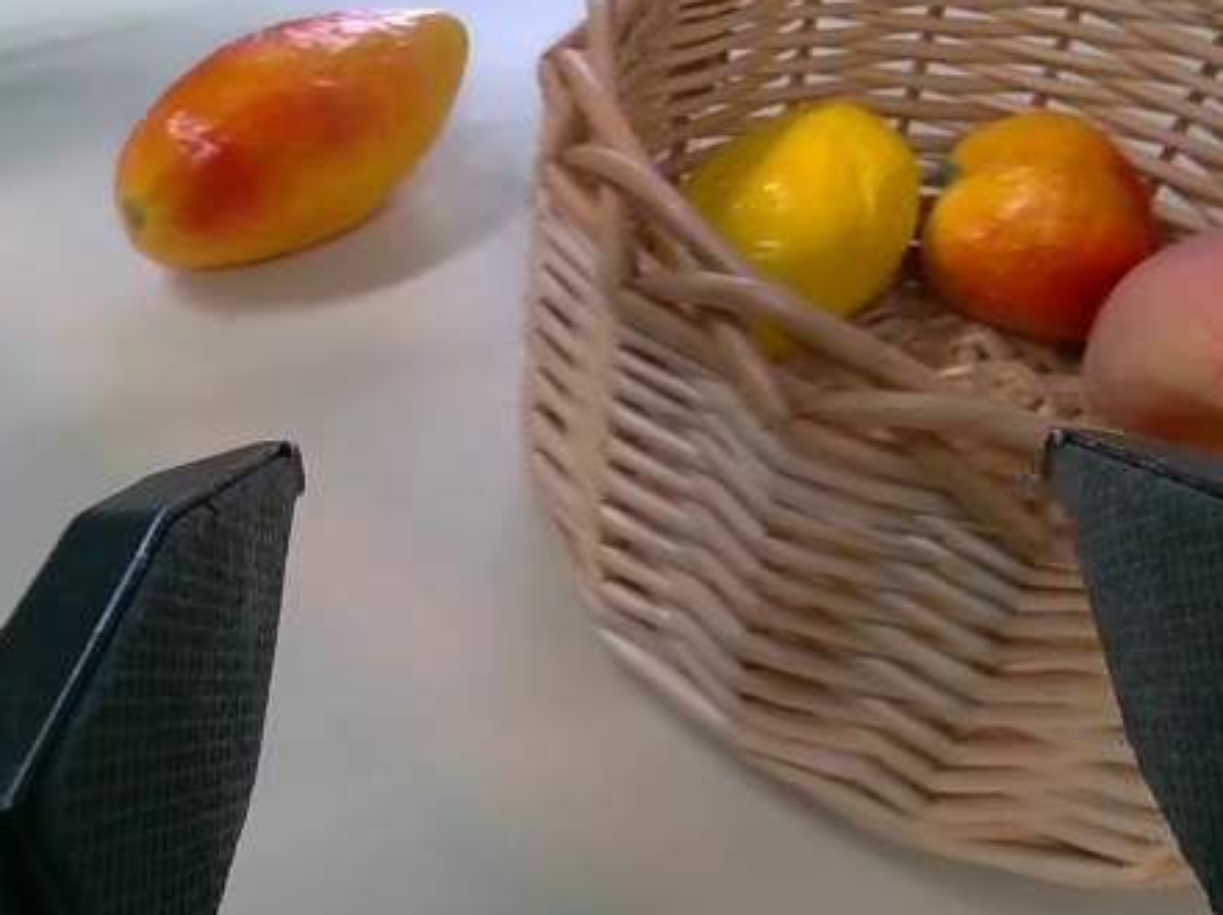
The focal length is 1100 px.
Is the mango narrow enough for the jaws at an opening of 2.8 centimetres? No.
The basket near (813, 569) is fixed in place; which horizontal direction should the mango be shifted to reach it? Right.
If the mango stays put, does the basket near (813, 569) need a nudge closer to the camera or farther from the camera to meet it? Farther.
Using the basket near (813, 569) as the anchor, which vertical direction in the image is the mango? Answer up or down. Up.
